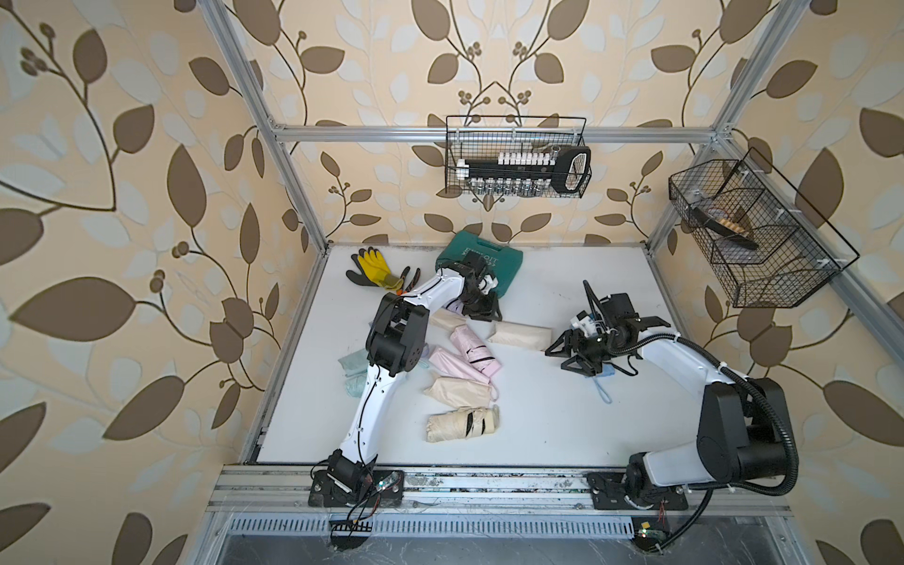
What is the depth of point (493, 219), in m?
1.186
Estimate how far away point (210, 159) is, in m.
0.749
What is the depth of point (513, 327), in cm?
97.7
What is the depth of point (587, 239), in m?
1.255
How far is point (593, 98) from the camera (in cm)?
88.0
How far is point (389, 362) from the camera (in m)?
0.645
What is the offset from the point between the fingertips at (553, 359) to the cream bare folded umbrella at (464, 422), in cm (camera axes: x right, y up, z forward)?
-22.2, -13.3, -5.1
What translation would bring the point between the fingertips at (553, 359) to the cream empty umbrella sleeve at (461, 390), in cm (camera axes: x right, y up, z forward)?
-22.8, -8.2, 2.2
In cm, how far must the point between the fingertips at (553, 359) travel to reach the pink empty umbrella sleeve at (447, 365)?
27.1
